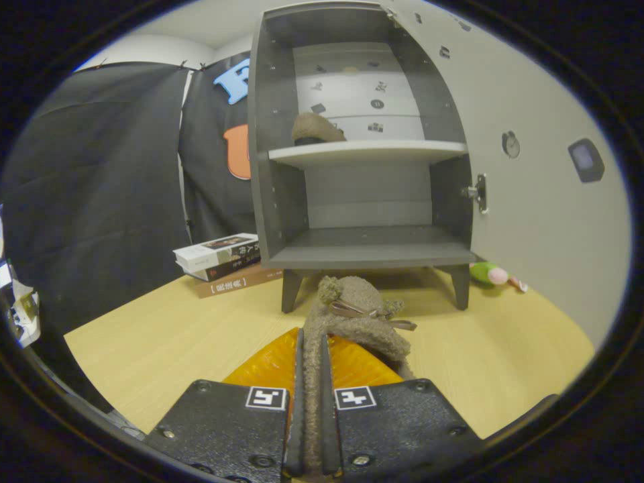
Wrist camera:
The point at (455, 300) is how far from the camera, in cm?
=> 35.9 cm
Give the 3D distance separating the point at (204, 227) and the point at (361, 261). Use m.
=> 0.846 m
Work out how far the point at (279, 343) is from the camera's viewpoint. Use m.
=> 0.120 m
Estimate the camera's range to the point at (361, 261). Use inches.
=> 12.5 in
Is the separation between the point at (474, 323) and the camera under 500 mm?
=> yes
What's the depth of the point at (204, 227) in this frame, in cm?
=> 89.8 cm
